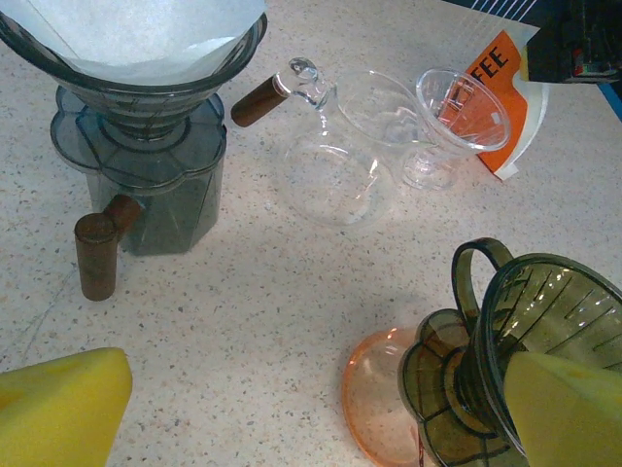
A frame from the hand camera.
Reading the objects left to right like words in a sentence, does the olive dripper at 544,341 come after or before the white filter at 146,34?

after

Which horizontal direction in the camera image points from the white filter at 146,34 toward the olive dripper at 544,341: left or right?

right

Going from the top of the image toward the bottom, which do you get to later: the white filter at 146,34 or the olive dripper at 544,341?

the olive dripper

